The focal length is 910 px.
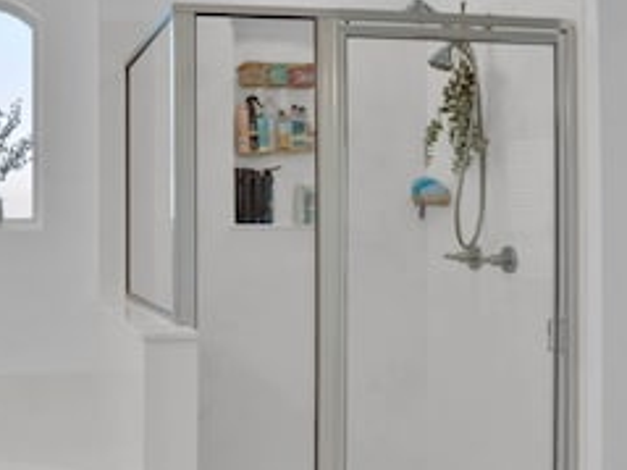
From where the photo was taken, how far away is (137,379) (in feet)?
7.84

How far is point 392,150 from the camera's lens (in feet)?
9.61

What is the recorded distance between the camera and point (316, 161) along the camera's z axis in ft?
9.03

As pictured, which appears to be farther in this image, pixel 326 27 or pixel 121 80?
pixel 121 80

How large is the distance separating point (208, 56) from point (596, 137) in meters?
1.16

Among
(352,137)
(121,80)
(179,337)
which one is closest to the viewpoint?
(179,337)

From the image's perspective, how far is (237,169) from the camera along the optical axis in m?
2.73

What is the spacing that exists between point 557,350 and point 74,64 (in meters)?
2.08

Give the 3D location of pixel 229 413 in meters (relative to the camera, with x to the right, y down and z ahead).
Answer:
(-0.26, 0.54, 2.76)

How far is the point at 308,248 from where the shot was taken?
2755mm

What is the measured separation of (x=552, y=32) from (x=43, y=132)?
1890mm

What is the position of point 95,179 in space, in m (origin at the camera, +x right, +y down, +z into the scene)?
(-0.87, -0.22, 3.56)

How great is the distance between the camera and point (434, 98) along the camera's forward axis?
2.98 meters

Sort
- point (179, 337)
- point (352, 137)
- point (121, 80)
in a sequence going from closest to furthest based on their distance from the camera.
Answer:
point (179, 337), point (352, 137), point (121, 80)

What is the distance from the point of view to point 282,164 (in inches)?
109

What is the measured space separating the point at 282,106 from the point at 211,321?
2.22 ft

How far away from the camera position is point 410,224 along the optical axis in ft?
9.82

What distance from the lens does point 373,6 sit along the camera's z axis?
3849mm

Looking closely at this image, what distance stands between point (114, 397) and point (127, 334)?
1.15 feet

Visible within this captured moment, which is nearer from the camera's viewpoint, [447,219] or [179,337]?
[179,337]

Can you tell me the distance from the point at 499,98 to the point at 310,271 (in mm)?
862

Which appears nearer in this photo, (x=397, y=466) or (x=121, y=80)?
(x=397, y=466)

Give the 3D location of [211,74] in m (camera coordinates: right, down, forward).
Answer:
(-0.31, -0.47, 2.68)
